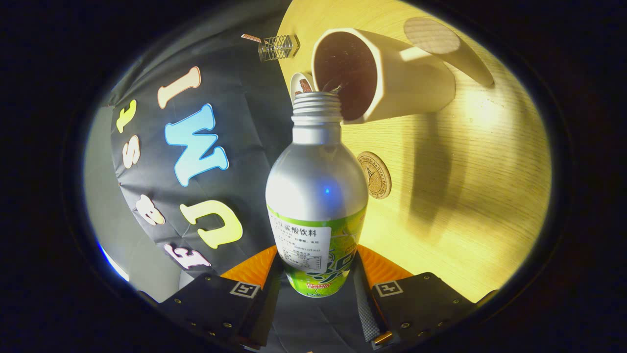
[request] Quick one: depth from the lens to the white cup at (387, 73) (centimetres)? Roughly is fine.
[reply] Roughly 6 cm from the viewpoint.
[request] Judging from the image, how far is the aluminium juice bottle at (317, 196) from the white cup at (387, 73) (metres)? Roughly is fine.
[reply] That's roughly 0.08 m.
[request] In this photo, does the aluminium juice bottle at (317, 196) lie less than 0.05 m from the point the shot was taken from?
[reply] Nope.
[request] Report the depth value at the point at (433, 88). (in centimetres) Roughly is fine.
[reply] Roughly 8 cm.
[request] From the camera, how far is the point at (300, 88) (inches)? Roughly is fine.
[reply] Approximately 15 in.
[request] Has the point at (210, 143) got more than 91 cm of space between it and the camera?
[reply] Nope.
